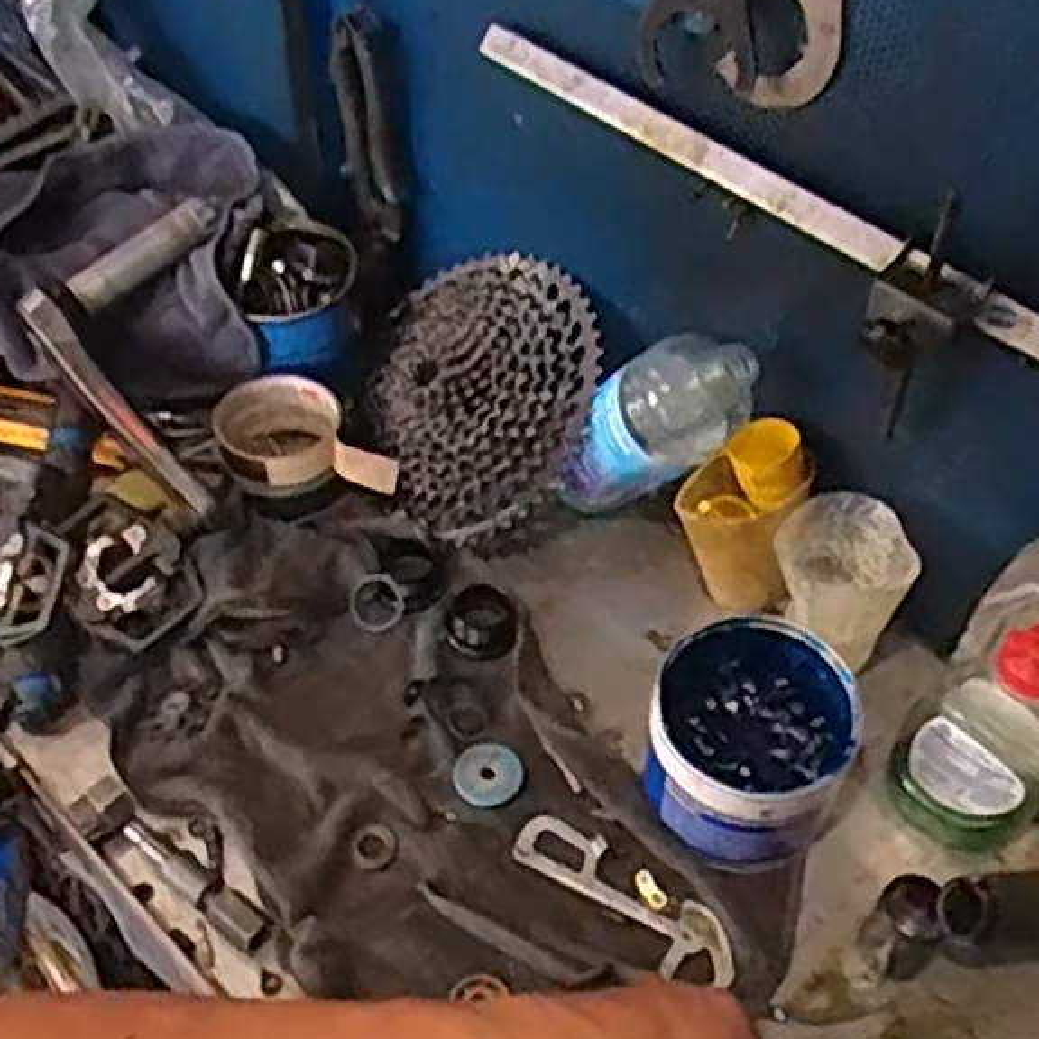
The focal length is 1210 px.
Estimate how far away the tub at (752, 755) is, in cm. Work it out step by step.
Edges: (752, 616), (752, 864)
Physical span parallel to the image plane ~ 13.0 cm
Span in pixels = 864 - 616 = 248 px
Distance from the camera = focal length * physical span / span in pixels = 1210 * 13.0 / 248 = 63.4 cm
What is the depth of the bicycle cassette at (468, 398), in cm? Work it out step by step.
Edges: (474, 257), (474, 544)
Physical span parallel to the image plane ~ 18.2 cm
Span in pixels = 544 - 257 = 287 px
Distance from the camera = focal length * physical span / span in pixels = 1210 * 18.2 / 287 = 76.7 cm
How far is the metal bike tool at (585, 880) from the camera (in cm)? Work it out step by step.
Edges: (528, 820), (734, 980)
Physical span parallel to the image plane ~ 13.4 cm
Span in pixels = sqrt((734 - 528)**2 + (980 - 820)**2) = 261 px
Distance from the camera = focal length * physical span / span in pixels = 1210 * 13.4 / 261 = 62.1 cm
